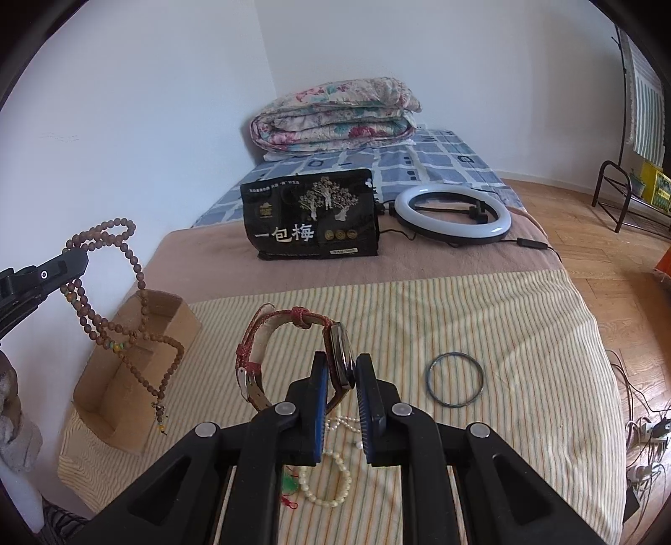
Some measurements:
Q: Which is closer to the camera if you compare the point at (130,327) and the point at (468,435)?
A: The point at (468,435)
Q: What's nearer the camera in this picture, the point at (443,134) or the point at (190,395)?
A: The point at (190,395)
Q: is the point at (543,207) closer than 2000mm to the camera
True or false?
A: True
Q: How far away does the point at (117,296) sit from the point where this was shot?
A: 488mm
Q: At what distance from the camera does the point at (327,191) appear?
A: 393mm
